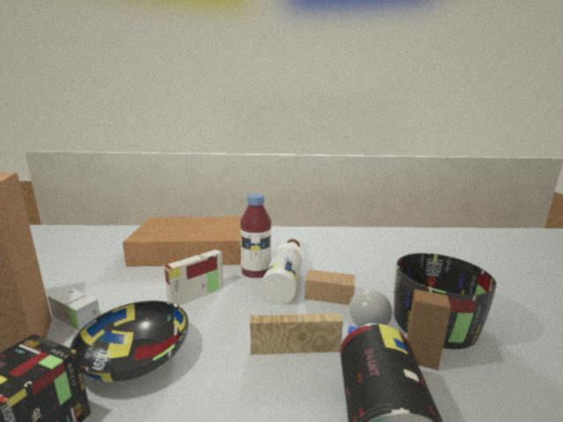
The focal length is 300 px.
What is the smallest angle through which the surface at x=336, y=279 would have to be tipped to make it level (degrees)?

1

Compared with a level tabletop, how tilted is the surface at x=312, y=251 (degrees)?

0

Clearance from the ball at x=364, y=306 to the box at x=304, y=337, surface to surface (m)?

0.030

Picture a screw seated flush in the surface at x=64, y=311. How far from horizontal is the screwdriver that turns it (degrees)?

0

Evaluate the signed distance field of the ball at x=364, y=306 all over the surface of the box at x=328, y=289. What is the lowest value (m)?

0.023

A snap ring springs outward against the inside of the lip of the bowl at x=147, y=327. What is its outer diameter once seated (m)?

0.118

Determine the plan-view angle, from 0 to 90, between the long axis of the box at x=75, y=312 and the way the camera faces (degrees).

62

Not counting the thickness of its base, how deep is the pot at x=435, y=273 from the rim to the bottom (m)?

0.078

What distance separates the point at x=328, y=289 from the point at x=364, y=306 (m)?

0.087

